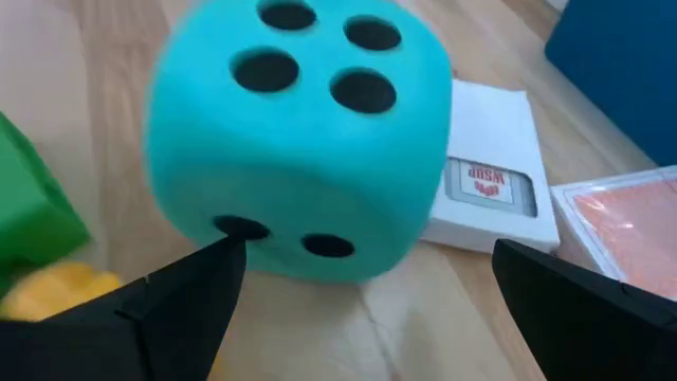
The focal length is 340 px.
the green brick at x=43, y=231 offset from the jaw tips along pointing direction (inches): 0.3
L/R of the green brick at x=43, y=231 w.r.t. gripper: left
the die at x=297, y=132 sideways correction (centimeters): 2.0 to the left
